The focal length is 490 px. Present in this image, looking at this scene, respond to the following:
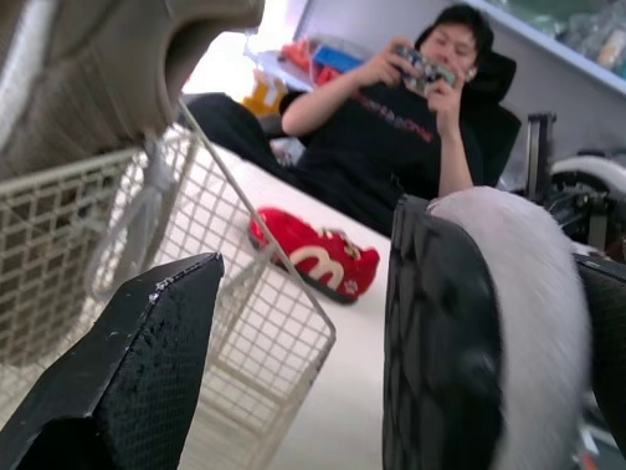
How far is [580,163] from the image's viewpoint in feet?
0.815

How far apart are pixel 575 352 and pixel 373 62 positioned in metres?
1.091

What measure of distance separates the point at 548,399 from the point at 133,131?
205 mm

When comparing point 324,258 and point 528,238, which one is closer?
point 528,238

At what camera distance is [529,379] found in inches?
2.75

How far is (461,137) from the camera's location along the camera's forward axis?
1166 mm

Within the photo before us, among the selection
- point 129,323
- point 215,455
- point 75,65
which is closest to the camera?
point 129,323

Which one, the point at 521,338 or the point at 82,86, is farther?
the point at 82,86

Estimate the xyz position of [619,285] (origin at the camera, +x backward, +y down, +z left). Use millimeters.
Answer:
(-72, 8, -47)

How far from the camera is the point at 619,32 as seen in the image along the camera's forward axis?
1.275m

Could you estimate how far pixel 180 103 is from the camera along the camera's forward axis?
0.723ft

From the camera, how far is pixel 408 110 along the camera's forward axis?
1140mm

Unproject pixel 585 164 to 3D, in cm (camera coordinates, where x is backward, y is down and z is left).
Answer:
(-24.6, -3.7, -14.2)

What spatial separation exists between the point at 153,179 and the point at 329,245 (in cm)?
31.8

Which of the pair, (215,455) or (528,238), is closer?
(528,238)

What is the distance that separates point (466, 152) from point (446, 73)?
0.214 m

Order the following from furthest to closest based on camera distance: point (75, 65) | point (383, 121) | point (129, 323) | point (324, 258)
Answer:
point (383, 121) → point (324, 258) → point (75, 65) → point (129, 323)

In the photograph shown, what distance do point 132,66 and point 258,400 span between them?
0.272 m

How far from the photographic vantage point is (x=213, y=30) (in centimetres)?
21.5

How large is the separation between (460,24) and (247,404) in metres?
1.148

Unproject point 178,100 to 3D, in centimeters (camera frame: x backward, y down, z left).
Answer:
(-21.7, -5.9, 5.8)

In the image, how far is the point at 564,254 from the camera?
7.9 centimetres

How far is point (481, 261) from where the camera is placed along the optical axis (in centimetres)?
7.9
